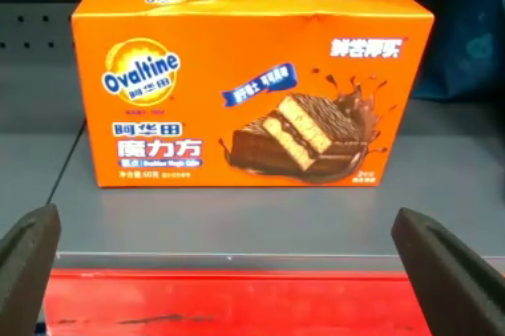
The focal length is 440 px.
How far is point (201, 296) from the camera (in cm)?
22.8
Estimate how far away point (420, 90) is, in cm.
39.0
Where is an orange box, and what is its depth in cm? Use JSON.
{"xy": [249, 92], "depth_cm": 24.4}
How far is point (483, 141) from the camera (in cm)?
33.0
